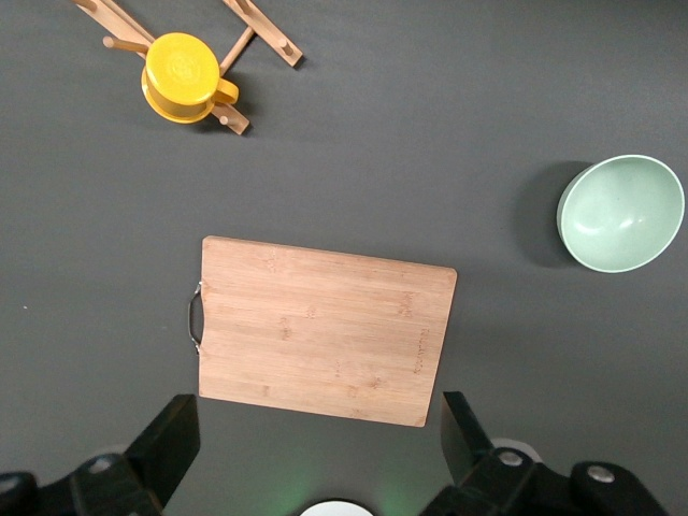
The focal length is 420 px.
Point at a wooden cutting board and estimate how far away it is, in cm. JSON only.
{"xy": [320, 332], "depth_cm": 56.2}
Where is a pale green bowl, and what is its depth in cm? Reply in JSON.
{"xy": [619, 214], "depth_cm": 50.6}
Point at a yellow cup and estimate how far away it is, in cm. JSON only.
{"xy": [183, 85], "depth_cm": 39.2}
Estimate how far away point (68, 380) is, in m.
0.612
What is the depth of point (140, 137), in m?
0.512
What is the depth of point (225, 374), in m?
0.587
